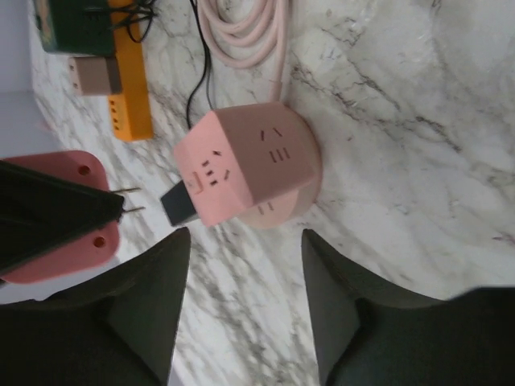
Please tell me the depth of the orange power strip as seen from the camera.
0.374 m
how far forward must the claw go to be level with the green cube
0.242 m
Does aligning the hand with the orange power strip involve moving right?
No
